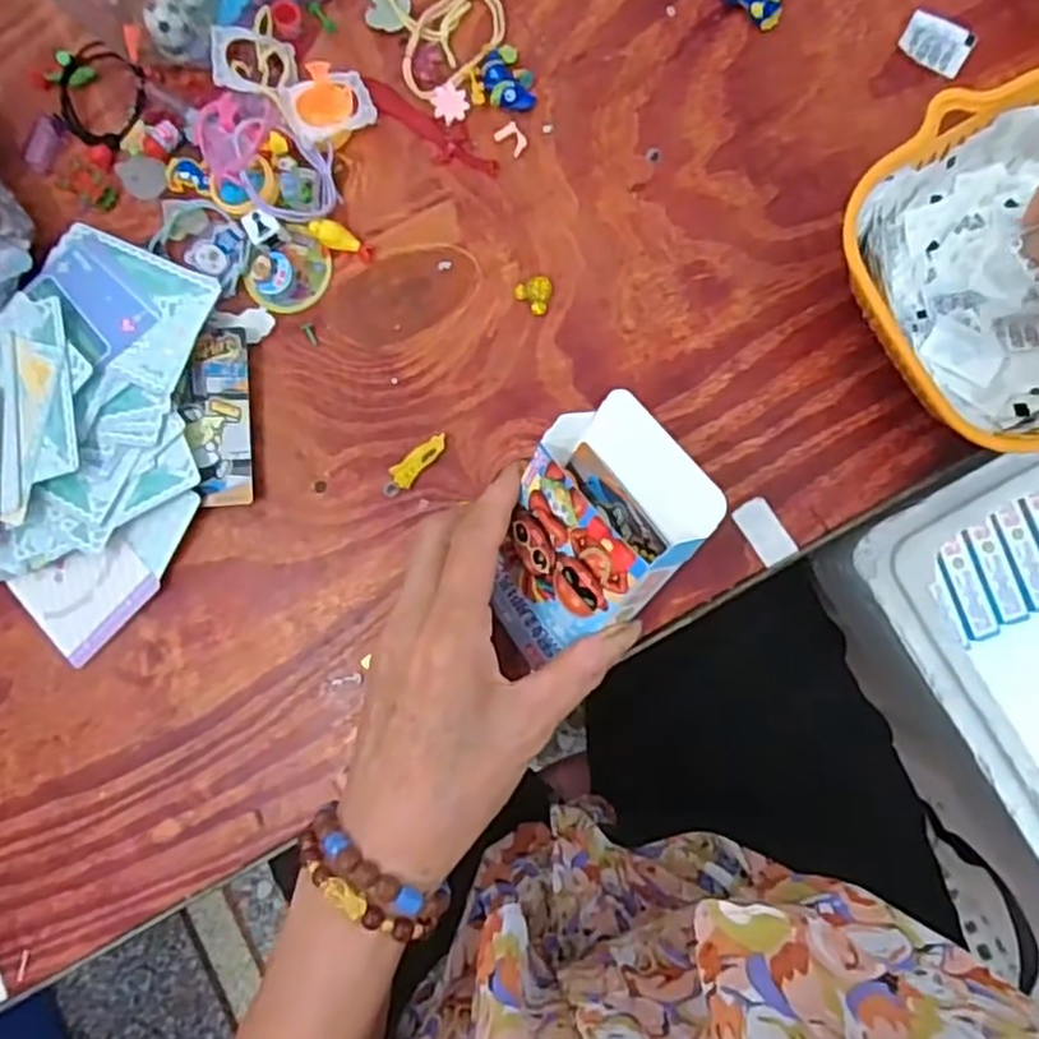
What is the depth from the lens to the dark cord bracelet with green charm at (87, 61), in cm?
40.9
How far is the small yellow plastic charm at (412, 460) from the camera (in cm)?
38.8
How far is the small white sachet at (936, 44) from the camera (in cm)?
38.3
